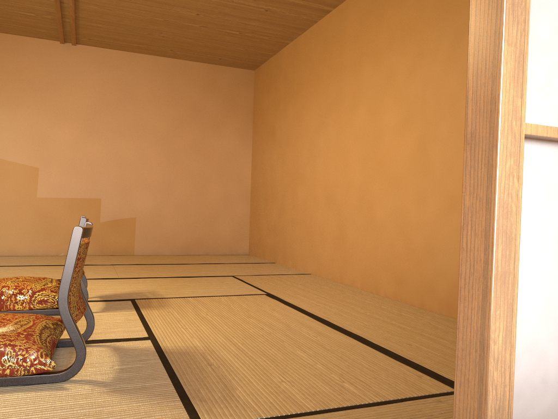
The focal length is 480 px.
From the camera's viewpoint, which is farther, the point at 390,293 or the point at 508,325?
the point at 390,293

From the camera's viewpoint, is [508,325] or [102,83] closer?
[508,325]

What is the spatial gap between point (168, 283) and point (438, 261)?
2.09 meters

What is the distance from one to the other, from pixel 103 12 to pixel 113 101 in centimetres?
133

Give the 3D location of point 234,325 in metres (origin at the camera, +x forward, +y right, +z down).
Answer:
(2.59, -0.24, 0.57)

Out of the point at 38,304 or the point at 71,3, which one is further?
the point at 71,3

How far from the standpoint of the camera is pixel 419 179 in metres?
3.29

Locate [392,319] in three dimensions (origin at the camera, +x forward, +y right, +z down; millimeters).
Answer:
(2849, 667, 594)

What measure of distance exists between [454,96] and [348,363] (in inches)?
73.5

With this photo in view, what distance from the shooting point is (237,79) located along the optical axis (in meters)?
6.46

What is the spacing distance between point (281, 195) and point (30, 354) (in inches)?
160

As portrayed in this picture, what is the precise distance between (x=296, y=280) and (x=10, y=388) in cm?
290

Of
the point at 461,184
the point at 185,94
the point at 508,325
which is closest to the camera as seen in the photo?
the point at 508,325

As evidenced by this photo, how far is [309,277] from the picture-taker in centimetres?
456

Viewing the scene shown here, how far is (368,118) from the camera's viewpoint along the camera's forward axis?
12.8ft

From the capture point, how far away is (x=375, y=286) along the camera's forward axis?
3.75 meters

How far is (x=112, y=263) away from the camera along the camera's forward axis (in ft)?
16.9

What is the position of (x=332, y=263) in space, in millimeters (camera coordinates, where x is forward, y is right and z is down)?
(4404, 484, 401)

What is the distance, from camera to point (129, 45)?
5692 mm

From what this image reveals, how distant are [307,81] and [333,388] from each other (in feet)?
12.6

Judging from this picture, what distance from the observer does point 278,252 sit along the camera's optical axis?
5.61m

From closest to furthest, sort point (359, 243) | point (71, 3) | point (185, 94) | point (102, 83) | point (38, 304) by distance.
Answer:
1. point (38, 304)
2. point (359, 243)
3. point (71, 3)
4. point (102, 83)
5. point (185, 94)

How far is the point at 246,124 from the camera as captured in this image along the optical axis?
6.53m
